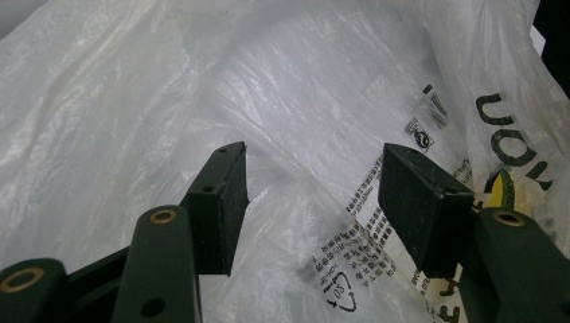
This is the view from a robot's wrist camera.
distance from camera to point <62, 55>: 11.5 centimetres.
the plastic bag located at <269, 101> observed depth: 15.2 centimetres.
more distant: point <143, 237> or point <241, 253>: Point <241, 253>.
